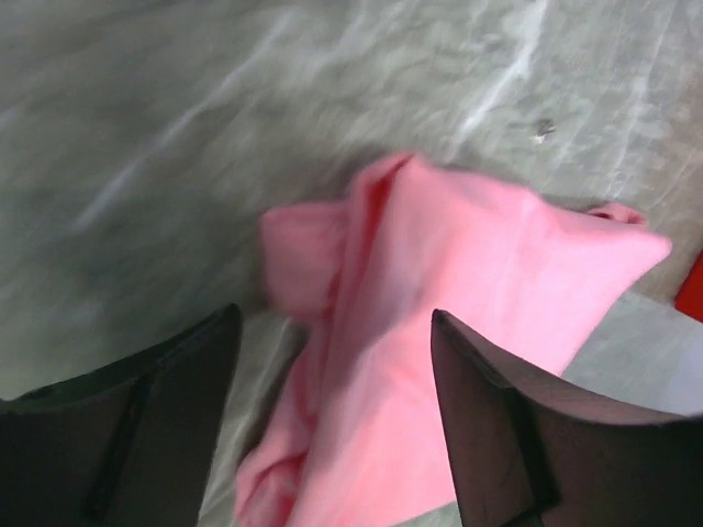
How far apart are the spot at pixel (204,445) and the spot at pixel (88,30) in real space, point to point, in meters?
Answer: about 0.106 m
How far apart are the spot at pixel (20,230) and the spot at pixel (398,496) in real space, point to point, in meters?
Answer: about 0.205 m
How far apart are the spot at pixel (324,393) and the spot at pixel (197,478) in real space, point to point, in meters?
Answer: about 0.063 m
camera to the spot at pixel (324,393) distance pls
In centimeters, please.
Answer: about 16.7 cm
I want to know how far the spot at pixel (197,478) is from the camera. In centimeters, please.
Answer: about 11.2 cm
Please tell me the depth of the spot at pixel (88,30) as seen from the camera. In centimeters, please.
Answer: about 9.6 cm
